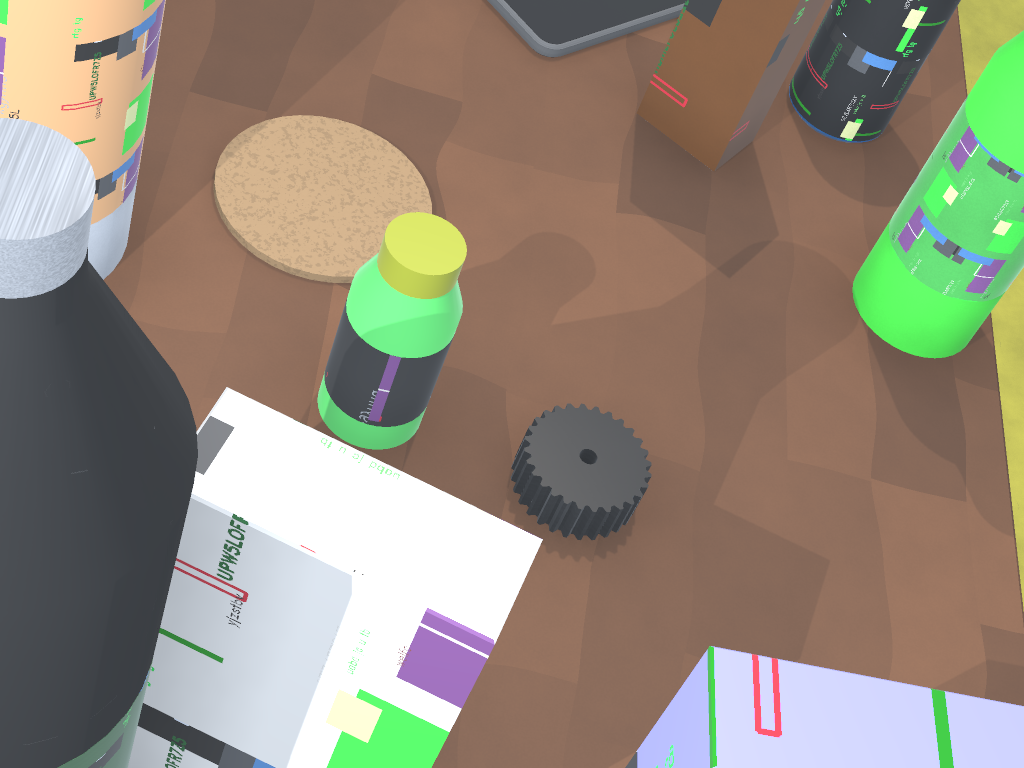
Which lies at the greater depth: the coaster at (314, 194) or the spot at pixel (201, 466)?

The coaster at (314, 194).

Which lies at the greater depth: the spot at pixel (589, 219) or the gear at (580, 471)?

The spot at pixel (589, 219).

Which lies at the greater depth: the spot at pixel (339, 36) or the spot at pixel (487, 509)?

The spot at pixel (339, 36).

Which lies at the greater depth: the spot at pixel (574, 92) or the bottle at (394, 333)?

The spot at pixel (574, 92).

Which lies at the greater depth: the spot at pixel (630, 9) or the spot at pixel (435, 548)?

The spot at pixel (630, 9).

